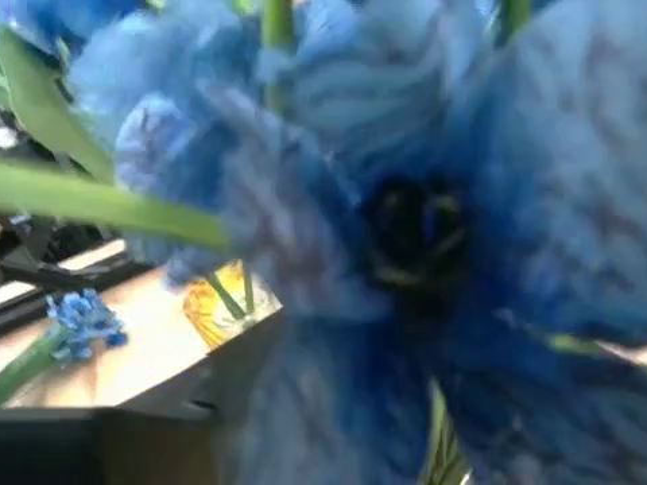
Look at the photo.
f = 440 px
### Work out which of the spot at 171,356 and the spot at 596,372 is closer to the camera. Use a full sentence.
The spot at 171,356 and the spot at 596,372 differ in depth, and the closer of them is the spot at 596,372.

### If you stretched a string from the spot at 58,360 straight to the spot at 81,454, how long would it be? Use a full sentence.
The spot at 58,360 and the spot at 81,454 sit about 512 mm from each other.

### Which of the two, the spot at 243,314 or the spot at 37,372, is further from the camera? Use a full sentence.
Between the spot at 243,314 and the spot at 37,372, the greater distance from the camera belongs to the spot at 37,372.

### At what distance from the camera does the spot at 81,454 appear? Use a full sentence.
The z-distance from the camera to the spot at 81,454 is 37 mm.

### What's the depth of the spot at 70,357 in this frame? Use a full sentence.
The depth of the spot at 70,357 is 479 mm.

### How far off is the spot at 58,360 from whoever took this picture? Use a full sentence.
The camera sees the spot at 58,360 at a depth of 471 mm.

